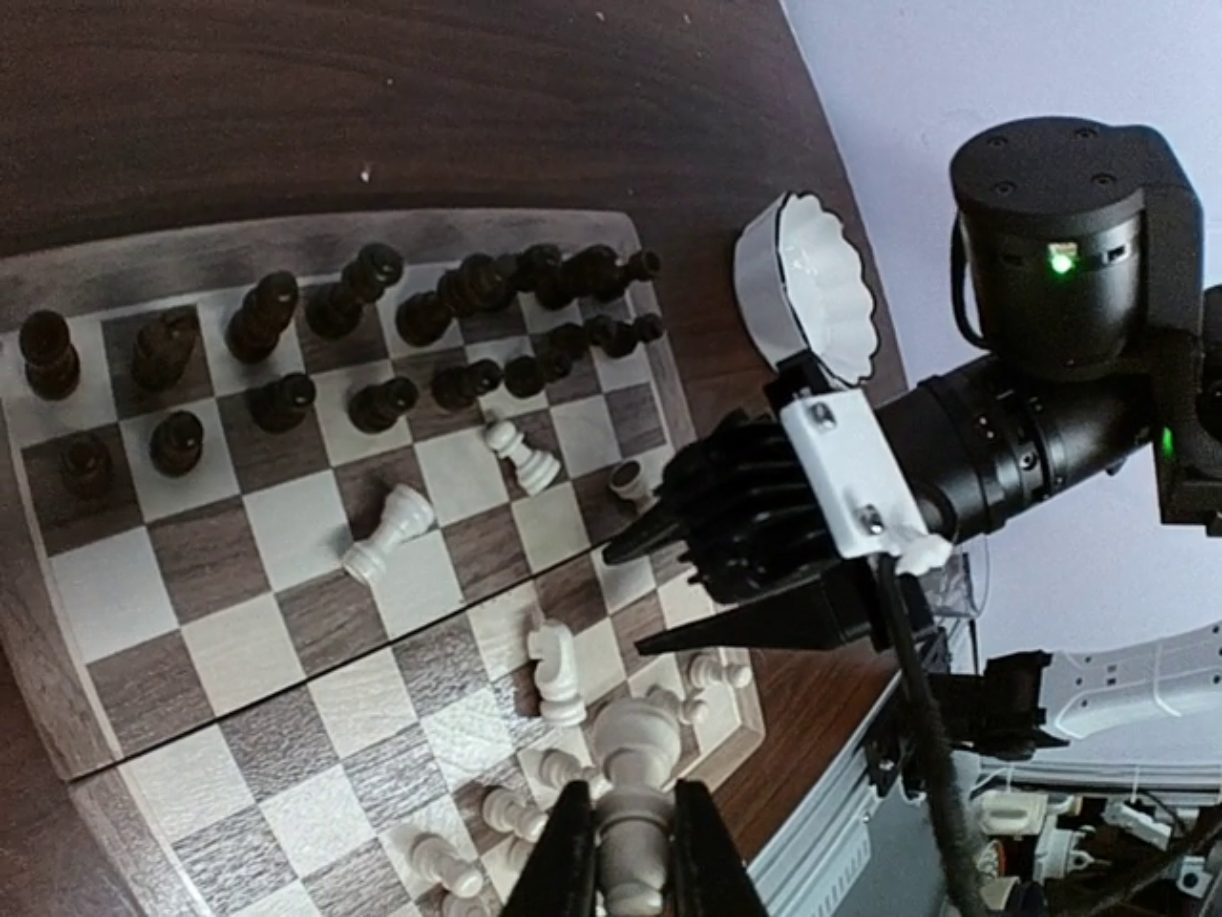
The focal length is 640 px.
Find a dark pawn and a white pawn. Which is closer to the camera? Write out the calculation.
Dark pawn: pixel (375, 409), depth: about 18.4 cm
White pawn: pixel (537, 467), depth: about 23.0 cm
Depths: 18.4 < 23.0
Closer to the camera: dark pawn
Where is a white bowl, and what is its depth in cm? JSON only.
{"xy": [829, 291], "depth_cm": 46.4}
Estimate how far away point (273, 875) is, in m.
0.15
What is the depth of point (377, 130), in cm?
22.9
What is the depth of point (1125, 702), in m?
0.34
